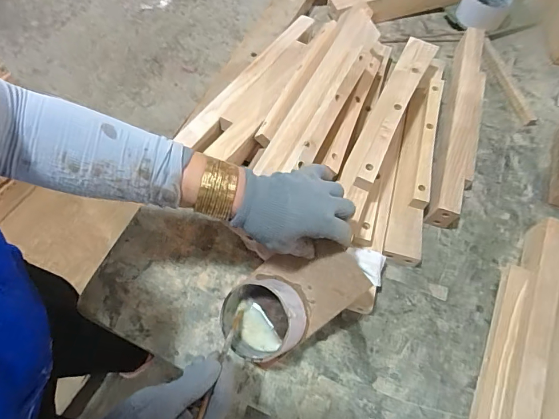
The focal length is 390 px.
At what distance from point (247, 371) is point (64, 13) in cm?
223.9

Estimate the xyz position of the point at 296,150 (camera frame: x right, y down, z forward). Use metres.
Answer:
(0.018, -0.068, 0.444)

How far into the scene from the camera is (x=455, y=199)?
1.731 feet

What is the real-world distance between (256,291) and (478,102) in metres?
0.458

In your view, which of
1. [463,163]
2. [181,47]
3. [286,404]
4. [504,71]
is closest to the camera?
[286,404]

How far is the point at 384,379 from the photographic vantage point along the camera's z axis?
1.484 ft

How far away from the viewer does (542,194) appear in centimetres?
60.5

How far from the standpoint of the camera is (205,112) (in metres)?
0.494

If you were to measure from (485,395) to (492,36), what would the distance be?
2.118 feet

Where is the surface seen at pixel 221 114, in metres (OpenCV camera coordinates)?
(-0.076, -0.124, 0.500)

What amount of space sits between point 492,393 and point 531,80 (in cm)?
55.8

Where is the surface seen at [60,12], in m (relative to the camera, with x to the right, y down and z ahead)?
(-1.146, -1.031, 1.964)

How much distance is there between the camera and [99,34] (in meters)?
1.893

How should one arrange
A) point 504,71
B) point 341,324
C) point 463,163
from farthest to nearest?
point 504,71
point 463,163
point 341,324

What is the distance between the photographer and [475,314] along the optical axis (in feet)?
1.647

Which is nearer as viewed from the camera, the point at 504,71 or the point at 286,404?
the point at 286,404

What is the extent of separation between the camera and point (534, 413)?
15.96 inches

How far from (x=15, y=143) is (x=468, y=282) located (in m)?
0.532

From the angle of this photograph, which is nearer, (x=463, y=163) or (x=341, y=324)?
(x=341, y=324)

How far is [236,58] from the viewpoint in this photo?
0.635 metres

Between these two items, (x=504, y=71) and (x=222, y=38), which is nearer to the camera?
(x=504, y=71)

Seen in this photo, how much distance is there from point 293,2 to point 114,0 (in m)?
1.805

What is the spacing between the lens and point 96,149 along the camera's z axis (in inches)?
12.46
